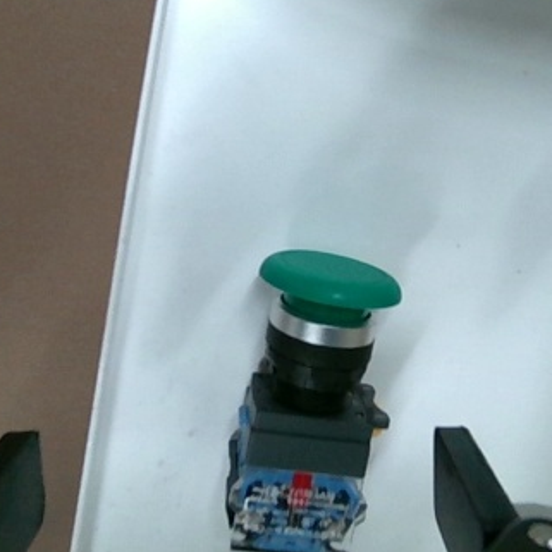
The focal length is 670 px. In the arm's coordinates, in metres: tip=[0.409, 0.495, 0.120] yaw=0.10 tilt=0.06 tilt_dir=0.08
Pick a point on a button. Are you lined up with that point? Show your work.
Button: pixel (318, 367)
Where the gripper would land: (236, 404)
Error right in the picture ≈ 0.021 m
Error up in the picture ≈ 0.014 m
Picture right, in the arm's axes = (cos(yaw), sin(yaw)) = (cos(0.10), sin(0.10)) = (0.995, 0.100)
Picture up, in the arm's axes = (-sin(yaw), cos(yaw)) = (-0.100, 0.995)
Move = error right * picture right + error up * picture up = 0.021 * (0.995, 0.100) + 0.014 * (-0.100, 0.995) = (0.019, 0.016) m
Target = tip + move = (0.409, 0.495) + (0.019, 0.016) = (0.428, 0.511) m
Length of the move = sqrt(0.019^2 + 0.016^2) = 0.025 m
Lined up (within 0.02 m)? 0.025 >= 0.02, so no
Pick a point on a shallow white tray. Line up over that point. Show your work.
Shallow white tray: pixel (138, 212)
Where the gripper would land: (236, 404)
Error right in the picture ≈ -0.027 m
Error up in the picture ≈ 0.052 m
Picture right, in the arm's axes = (cos(yaw), sin(yaw)) = (cos(0.10), sin(0.10)) = (0.995, 0.100)
Picture up, in the arm's axes = (-sin(yaw), cos(yaw)) = (-0.100, 0.995)
Move = error right * picture right + error up * picture up = -0.027 * (0.995, 0.100) + 0.052 * (-0.100, 0.995) = (-0.032, 0.049) m
Target = tip + move = (0.409, 0.495) + (-0.032, 0.049) = (0.377, 0.544) m
Length of the move = sqrt((-0.032)^2 + 0.049^2) = 0.059 m
Lined up before the move (within 0.02 m)? 0.059 >= 0.02, so no
